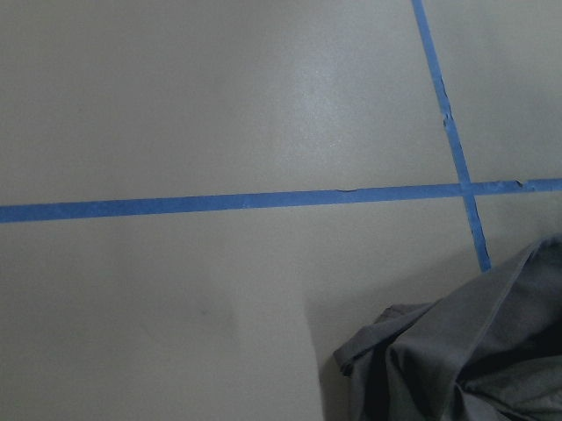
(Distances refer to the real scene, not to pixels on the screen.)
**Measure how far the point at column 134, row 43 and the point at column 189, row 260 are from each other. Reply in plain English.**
Around 15.6 cm.

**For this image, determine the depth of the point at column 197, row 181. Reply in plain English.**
Somewhere near 26.3 cm.

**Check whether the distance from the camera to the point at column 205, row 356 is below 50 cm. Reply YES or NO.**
YES

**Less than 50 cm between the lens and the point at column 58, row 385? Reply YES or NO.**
YES

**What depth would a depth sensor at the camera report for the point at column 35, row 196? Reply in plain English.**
It's 23.9 cm away.

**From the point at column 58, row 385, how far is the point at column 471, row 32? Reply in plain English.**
It comes to 40.3 cm.

